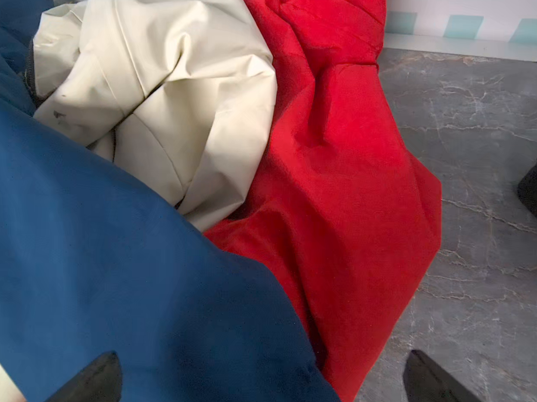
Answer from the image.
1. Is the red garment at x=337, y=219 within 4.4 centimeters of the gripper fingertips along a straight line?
No
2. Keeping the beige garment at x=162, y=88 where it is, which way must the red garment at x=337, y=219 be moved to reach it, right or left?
Left
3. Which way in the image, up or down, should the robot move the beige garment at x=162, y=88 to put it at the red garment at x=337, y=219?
Down
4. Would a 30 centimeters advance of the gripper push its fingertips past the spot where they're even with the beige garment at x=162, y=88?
Yes
